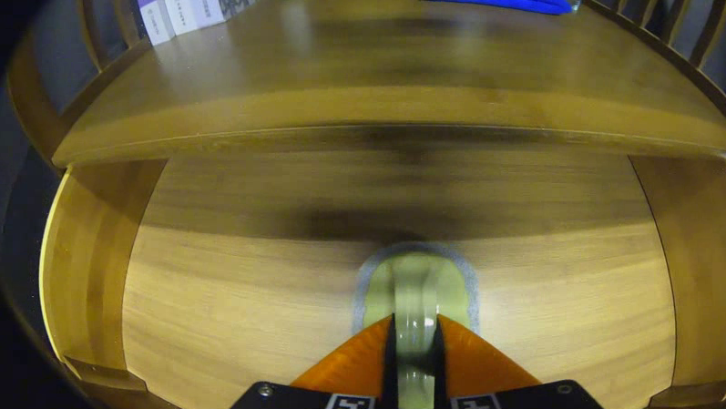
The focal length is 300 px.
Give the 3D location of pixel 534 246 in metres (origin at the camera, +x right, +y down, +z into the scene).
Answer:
(0.118, 0.035, 0.182)

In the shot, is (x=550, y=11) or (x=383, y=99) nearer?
(x=383, y=99)

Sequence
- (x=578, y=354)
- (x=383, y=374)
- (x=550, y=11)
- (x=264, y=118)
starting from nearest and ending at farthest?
(x=383, y=374) → (x=264, y=118) → (x=578, y=354) → (x=550, y=11)

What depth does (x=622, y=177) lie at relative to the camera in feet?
0.658

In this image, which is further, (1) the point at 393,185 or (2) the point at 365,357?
(1) the point at 393,185

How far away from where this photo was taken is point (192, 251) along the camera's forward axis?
0.210 metres

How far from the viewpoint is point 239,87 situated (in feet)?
0.419

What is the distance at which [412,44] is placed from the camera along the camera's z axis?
0.136 m

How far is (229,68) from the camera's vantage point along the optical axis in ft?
0.468

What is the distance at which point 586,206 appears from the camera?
19.2 cm

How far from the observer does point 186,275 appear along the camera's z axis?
0.657 feet

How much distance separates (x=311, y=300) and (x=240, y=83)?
0.153m

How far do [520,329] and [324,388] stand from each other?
134 millimetres

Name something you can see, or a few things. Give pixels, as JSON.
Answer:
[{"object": "pale green handle", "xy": [415, 291]}]

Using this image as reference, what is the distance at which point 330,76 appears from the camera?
0.123m

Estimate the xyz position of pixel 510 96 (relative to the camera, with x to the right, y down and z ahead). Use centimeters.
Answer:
(6.0, -5.2, 10.5)

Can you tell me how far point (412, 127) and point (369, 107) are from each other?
0.80 inches

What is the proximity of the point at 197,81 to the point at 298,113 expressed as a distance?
90 mm
